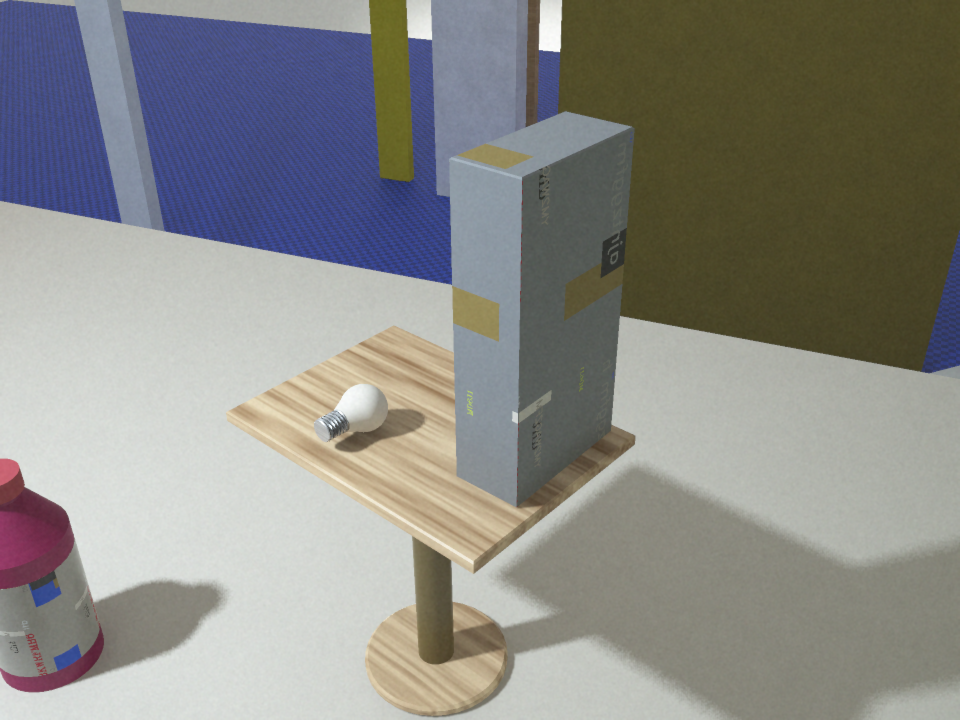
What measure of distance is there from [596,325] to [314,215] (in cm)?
270.6

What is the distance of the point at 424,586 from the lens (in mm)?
606

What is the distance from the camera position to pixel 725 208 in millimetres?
2222

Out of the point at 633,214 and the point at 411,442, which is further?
the point at 633,214

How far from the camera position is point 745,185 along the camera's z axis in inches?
85.76

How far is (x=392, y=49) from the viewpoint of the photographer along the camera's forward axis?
3115mm

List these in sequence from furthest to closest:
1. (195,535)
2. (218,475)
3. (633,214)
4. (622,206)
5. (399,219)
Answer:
(399,219), (633,214), (218,475), (195,535), (622,206)

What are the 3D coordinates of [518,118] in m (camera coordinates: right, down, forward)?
(0.120, -0.751, 3.012)

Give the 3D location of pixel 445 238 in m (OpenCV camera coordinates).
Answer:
(-0.105, -0.368, 2.936)

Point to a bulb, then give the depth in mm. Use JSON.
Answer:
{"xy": [354, 413], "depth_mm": 529}

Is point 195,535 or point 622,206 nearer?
point 622,206

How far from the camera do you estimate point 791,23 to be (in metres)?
1.979

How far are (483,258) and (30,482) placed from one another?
0.567 meters

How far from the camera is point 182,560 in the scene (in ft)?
2.426

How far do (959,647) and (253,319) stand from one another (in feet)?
2.438

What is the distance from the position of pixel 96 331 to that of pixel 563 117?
29.07 inches

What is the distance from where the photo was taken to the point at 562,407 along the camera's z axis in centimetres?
49.1

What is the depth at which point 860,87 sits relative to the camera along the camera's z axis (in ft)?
6.518
